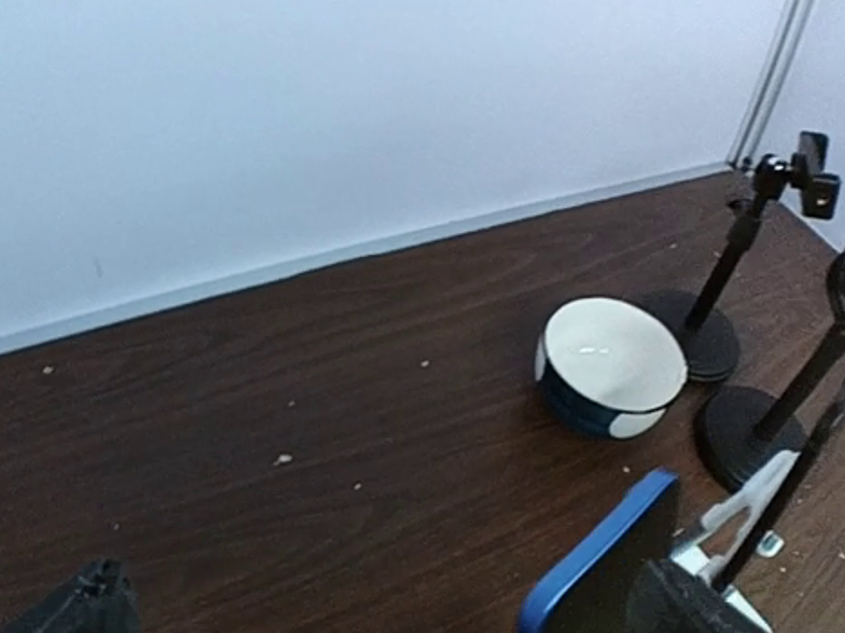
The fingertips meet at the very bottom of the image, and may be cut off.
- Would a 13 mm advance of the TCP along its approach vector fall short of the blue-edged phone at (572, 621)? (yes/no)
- Yes.
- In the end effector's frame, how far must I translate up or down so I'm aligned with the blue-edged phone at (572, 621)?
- Shift 55 mm down.
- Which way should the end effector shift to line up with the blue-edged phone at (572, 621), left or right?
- Easy: right.
